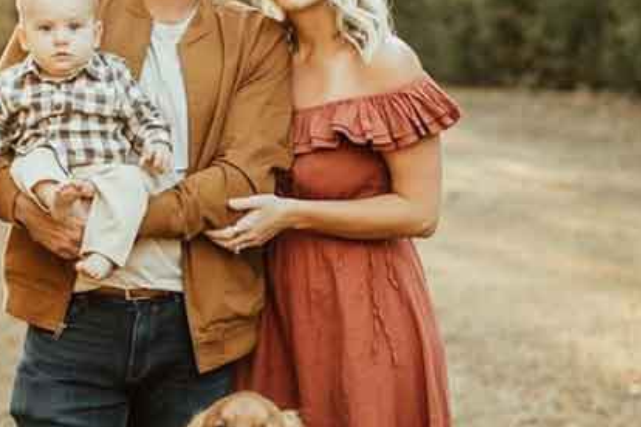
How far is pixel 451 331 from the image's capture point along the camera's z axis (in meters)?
8.48

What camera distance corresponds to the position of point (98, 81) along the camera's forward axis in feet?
10.9

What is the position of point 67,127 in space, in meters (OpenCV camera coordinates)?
(-0.66, -0.22, 3.30)

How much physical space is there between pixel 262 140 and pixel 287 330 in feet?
2.00

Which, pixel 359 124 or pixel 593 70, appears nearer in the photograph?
pixel 359 124

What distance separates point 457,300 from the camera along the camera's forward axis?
9.28m

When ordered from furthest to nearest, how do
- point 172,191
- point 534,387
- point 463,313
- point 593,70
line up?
point 593,70
point 463,313
point 534,387
point 172,191

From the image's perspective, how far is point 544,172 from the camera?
14.6 metres

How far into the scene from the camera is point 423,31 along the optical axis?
76.1 feet

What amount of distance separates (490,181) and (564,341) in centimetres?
616

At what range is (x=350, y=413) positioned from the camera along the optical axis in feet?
11.8

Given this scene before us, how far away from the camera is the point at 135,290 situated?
11.2ft

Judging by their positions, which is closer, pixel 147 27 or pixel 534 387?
pixel 147 27

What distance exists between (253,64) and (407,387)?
3.30ft

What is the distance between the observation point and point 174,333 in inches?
137

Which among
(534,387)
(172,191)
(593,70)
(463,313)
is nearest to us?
(172,191)

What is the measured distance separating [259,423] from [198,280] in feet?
1.34

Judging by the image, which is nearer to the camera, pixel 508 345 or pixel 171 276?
pixel 171 276

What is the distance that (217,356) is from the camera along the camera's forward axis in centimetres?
349

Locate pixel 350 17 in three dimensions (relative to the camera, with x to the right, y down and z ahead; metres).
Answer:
(0.08, -0.53, 3.47)

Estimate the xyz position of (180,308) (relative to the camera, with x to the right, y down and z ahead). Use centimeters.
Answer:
(-38, 26, 348)

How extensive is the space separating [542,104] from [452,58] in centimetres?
292

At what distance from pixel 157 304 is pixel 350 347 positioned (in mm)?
548
